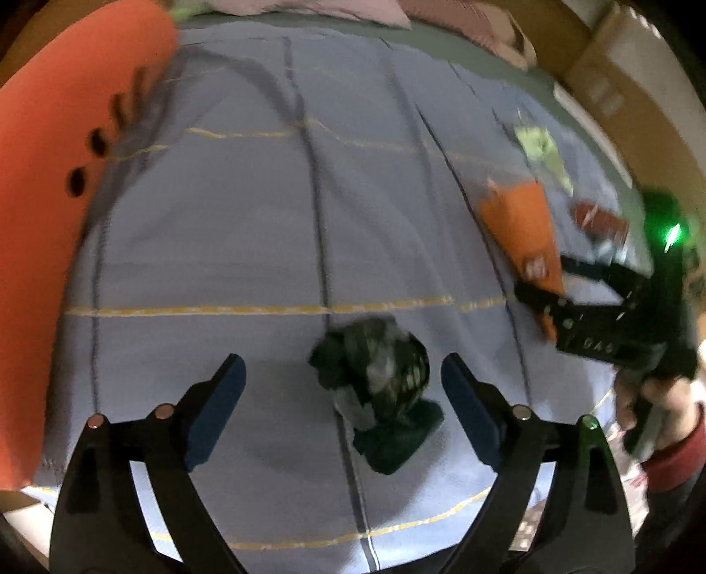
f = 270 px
Give the depth of the spot at pixel (445, 270) relative to the camera. I need it in centimeters. -> 19.6
26 cm: is the spot at pixel (257, 336) farther than that from the camera? -> No
distance camera the spot at pixel (475, 257)
I need it in centimeters. -> 20.8
Could you estimate how much farther the spot at pixel (411, 263) is from the camera than the spot at pixel (243, 357)? I need it in centimeters. -> 4.3
i need the depth for the spot at pixel (537, 411)
I need it in centimeters. -> 17.2
i need the depth for the spot at pixel (553, 401)
I need it in centimeters. -> 17.8
